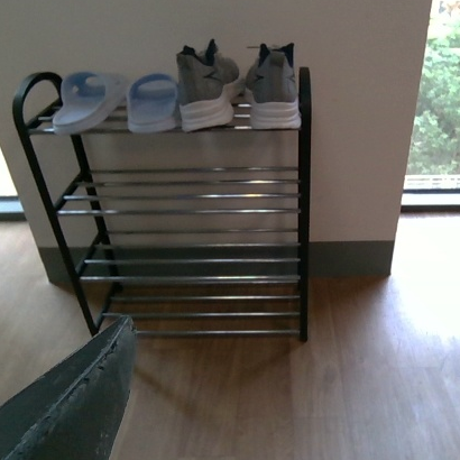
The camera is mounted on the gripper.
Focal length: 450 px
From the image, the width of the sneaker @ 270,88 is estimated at eight centimetres.
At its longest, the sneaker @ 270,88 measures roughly thirteen centimetres.
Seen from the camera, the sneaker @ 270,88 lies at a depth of seventy-one centimetres.
